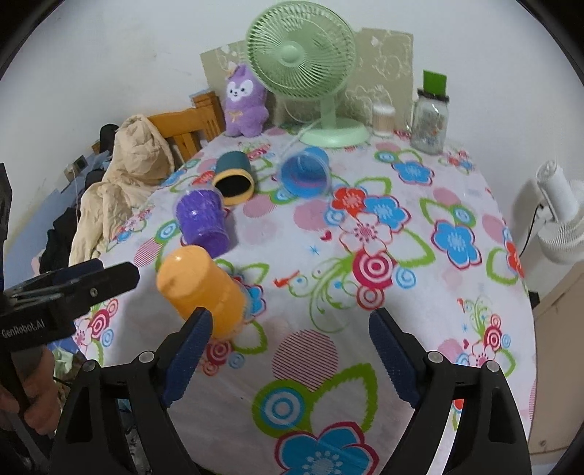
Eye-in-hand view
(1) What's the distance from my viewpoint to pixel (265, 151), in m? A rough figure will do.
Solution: 0.47 m
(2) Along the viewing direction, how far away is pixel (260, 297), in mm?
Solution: 236 mm
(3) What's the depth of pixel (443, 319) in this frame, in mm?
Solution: 183 mm
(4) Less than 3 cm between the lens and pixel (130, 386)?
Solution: no
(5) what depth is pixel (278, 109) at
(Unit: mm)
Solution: 566 mm
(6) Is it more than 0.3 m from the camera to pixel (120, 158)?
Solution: yes
